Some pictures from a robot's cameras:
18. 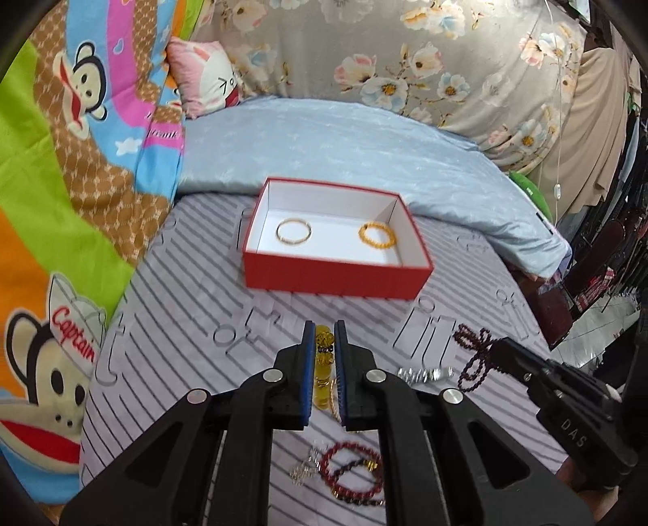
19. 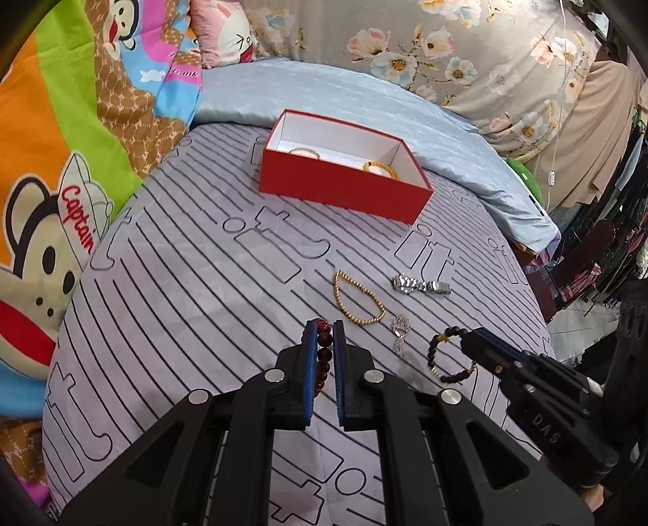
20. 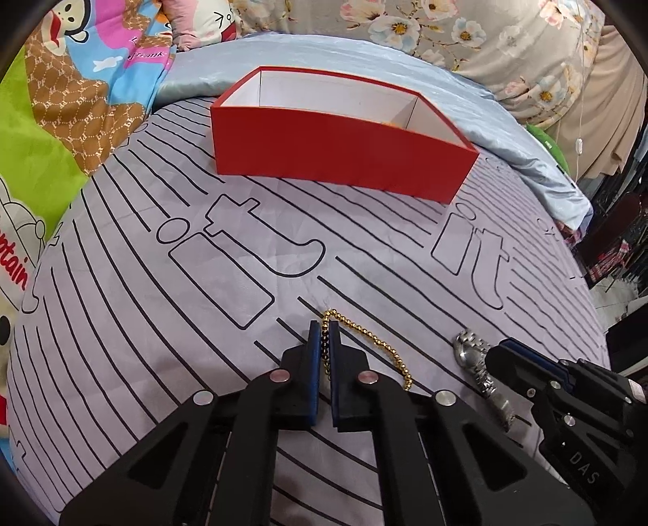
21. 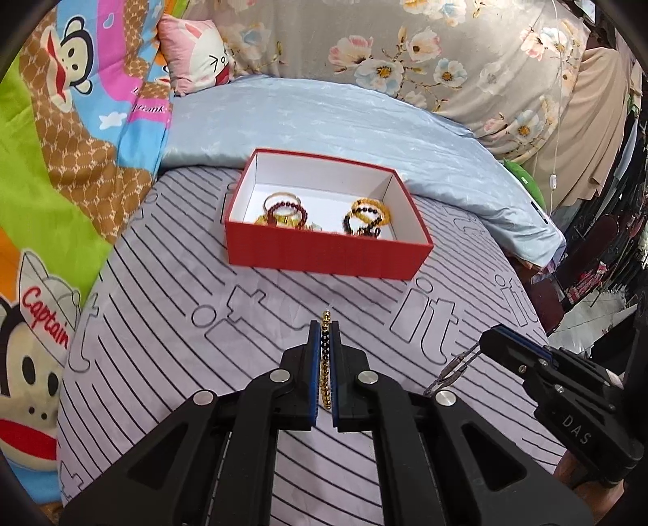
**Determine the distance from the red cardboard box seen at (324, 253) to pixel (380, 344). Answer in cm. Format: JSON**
{"value_cm": 11.2}

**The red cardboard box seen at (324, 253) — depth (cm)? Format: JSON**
{"value_cm": 26.2}

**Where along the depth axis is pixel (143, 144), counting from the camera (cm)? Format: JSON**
{"value_cm": 32.6}

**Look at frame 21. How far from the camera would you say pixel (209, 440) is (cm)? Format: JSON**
{"value_cm": 5.3}

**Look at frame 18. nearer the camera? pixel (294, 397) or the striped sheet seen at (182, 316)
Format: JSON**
{"value": "pixel (294, 397)"}

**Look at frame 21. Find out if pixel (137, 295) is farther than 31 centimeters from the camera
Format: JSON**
{"value": false}

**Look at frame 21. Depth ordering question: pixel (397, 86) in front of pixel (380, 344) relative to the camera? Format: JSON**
{"value": false}

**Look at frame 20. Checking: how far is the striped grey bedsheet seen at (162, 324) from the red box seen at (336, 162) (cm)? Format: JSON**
{"value_cm": 17.2}

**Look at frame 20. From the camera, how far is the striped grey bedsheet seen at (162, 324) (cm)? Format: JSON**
{"value_cm": 11.8}

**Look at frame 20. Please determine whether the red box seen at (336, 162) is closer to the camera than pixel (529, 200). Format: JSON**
{"value": true}

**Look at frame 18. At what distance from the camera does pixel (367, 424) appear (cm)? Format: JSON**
{"value_cm": 6.2}

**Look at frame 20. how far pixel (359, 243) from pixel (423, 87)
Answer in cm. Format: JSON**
{"value_cm": 54.4}

